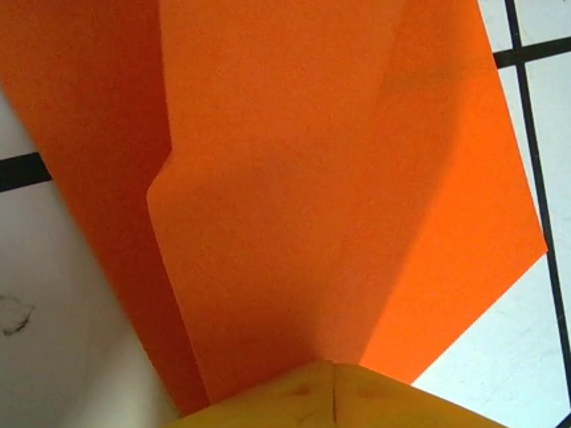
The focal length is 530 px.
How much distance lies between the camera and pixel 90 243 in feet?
0.245

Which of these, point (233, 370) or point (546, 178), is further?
point (546, 178)

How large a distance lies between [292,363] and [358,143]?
1.59 inches

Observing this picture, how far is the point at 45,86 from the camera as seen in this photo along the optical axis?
0.229ft

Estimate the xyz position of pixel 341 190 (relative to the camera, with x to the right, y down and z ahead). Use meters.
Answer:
(0.010, -0.004, 0.093)

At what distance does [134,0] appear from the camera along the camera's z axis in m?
0.074

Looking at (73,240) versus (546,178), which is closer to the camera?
(73,240)

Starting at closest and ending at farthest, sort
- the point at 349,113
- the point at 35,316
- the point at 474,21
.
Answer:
the point at 35,316
the point at 349,113
the point at 474,21

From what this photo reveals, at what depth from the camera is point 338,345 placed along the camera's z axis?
0.315 ft

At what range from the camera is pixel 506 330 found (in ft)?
0.411

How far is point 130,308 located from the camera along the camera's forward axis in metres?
0.078

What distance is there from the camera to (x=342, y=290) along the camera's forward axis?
95 millimetres

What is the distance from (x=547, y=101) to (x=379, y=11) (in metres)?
0.062

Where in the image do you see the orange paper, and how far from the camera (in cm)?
[297,118], 8.7 cm

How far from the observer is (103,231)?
75 mm

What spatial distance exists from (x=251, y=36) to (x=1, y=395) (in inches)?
2.40

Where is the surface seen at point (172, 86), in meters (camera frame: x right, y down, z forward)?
(-0.016, -0.018, 0.077)
